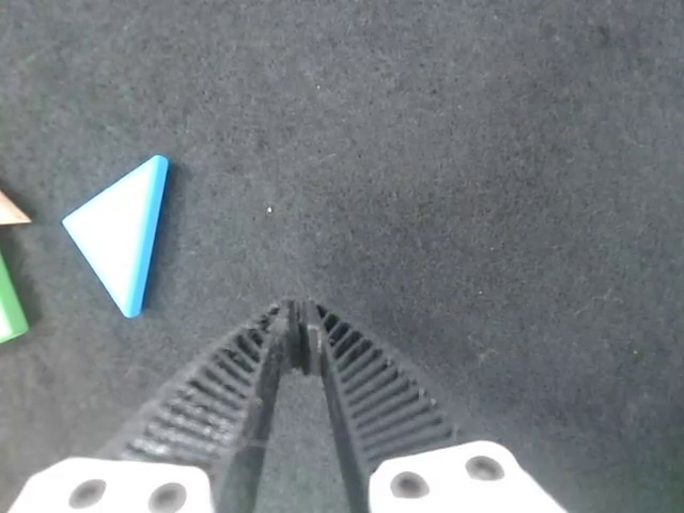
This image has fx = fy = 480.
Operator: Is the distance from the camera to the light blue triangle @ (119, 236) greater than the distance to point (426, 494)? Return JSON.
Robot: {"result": true}
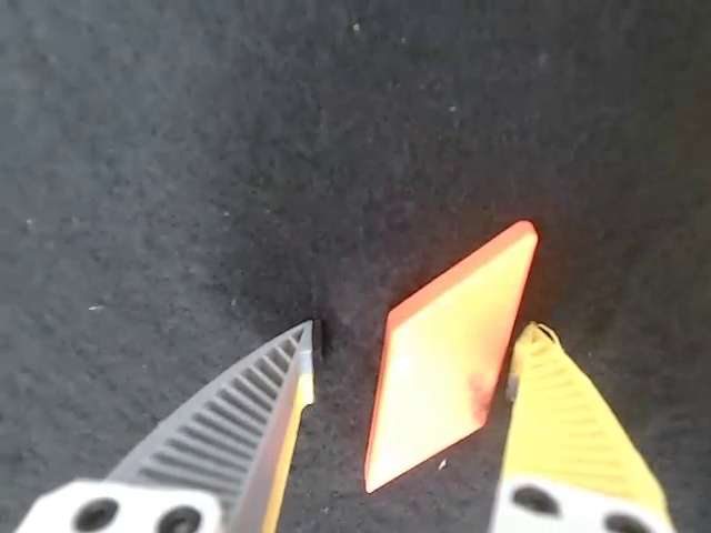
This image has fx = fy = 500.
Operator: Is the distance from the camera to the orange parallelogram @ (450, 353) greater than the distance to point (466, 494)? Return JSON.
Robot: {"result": false}
